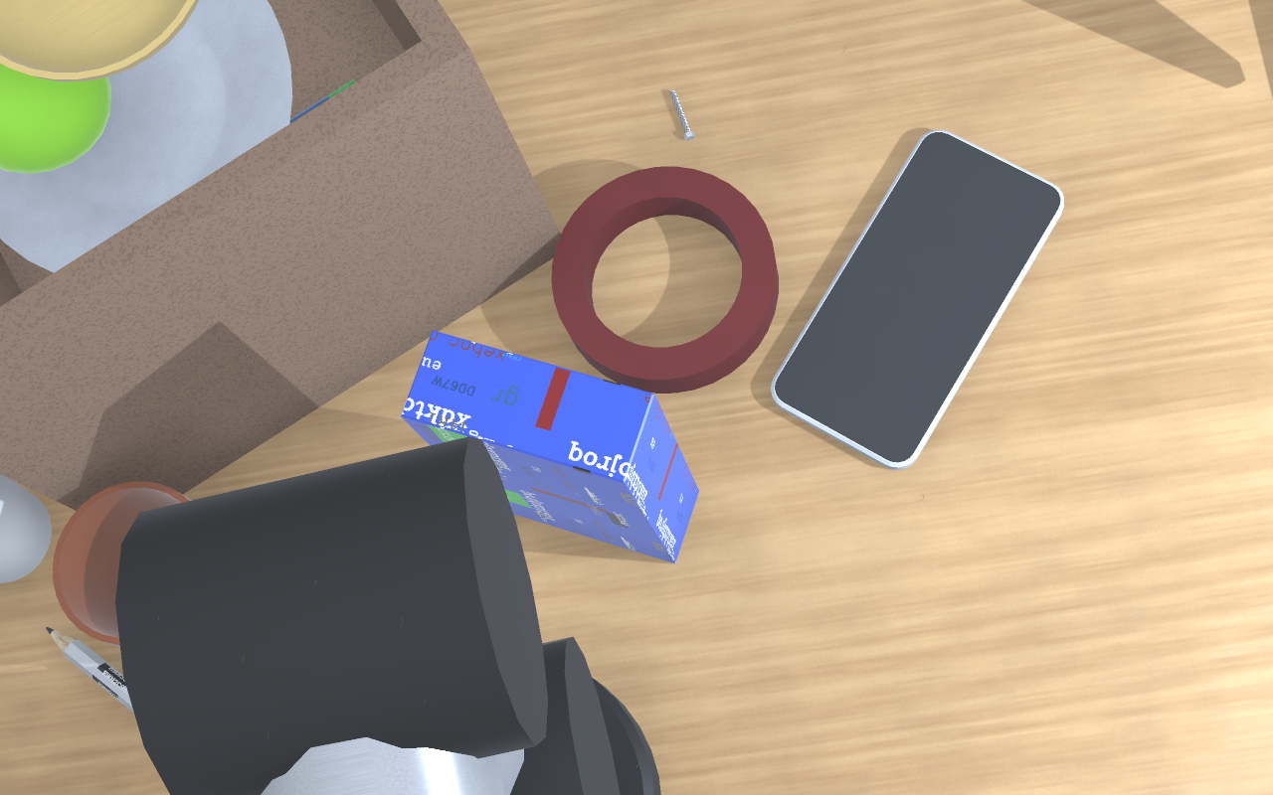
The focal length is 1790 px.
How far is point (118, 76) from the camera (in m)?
0.847
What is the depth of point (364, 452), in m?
0.874
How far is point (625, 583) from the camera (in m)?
0.839
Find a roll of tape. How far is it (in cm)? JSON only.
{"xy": [634, 208], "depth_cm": 86.9}
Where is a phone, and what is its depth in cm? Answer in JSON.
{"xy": [917, 298], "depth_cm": 84.9}
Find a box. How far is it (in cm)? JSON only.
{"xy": [560, 442], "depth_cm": 68.2}
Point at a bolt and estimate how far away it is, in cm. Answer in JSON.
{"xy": [682, 117], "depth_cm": 89.5}
